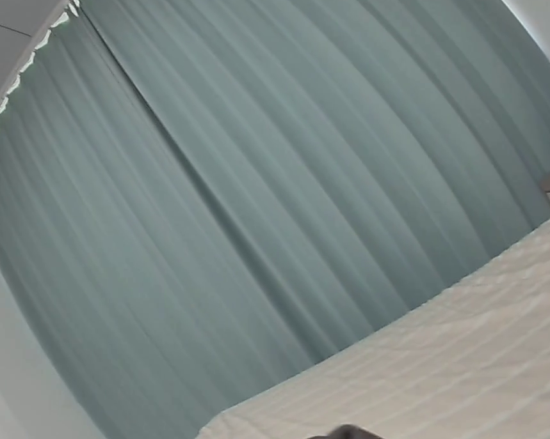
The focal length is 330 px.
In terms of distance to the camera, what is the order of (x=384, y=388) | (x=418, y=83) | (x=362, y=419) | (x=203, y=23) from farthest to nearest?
(x=203, y=23), (x=418, y=83), (x=384, y=388), (x=362, y=419)

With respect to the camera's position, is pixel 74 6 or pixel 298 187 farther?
pixel 74 6

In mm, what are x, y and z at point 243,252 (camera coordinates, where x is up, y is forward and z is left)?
(-149, 1528, 146)

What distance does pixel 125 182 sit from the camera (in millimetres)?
1696

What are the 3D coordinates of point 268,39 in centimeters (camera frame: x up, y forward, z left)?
(82.9, 146.5, 3.2)

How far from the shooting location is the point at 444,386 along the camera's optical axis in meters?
0.52

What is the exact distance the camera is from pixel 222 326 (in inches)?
61.91

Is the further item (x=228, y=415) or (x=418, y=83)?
(x=418, y=83)

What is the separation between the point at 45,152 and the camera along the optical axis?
6.135ft

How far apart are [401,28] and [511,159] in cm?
72.4

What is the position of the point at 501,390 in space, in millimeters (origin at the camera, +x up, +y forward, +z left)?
(-258, 411, -361)

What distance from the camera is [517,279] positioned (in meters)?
0.70

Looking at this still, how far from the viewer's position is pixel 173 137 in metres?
1.61

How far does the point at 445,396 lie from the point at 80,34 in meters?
2.45

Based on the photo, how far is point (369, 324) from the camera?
54.32 inches

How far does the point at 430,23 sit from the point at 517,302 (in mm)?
1242

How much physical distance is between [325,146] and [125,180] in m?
1.05

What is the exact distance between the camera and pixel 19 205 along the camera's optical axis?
6.444 feet

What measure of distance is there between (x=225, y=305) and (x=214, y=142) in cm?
77.9

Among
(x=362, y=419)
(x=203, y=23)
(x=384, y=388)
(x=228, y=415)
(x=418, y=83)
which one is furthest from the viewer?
(x=203, y=23)

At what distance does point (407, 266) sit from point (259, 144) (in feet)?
2.75

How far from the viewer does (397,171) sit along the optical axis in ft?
4.38

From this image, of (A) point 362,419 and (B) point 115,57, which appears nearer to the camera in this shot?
(A) point 362,419
